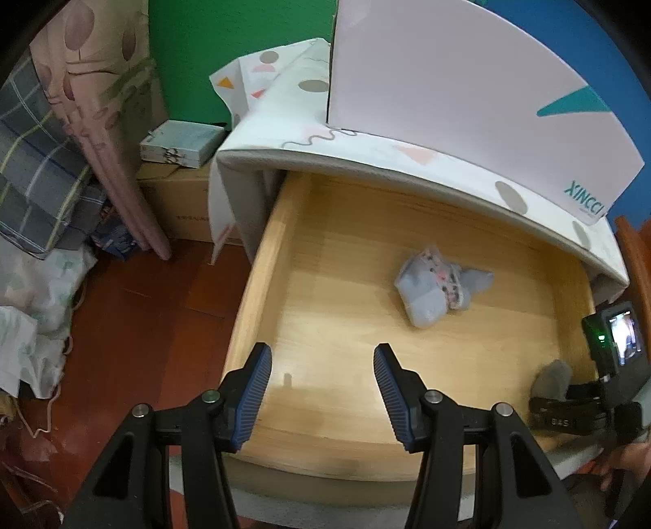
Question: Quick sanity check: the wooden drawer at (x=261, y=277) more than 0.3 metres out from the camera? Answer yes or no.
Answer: No

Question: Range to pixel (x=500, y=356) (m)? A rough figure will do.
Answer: 0.23 metres

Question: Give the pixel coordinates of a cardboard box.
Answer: (x=179, y=195)

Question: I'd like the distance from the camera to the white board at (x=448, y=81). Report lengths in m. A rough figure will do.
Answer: 0.10 metres

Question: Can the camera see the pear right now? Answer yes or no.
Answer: No

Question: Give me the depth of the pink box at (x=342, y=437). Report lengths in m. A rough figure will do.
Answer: Can't see any pink box

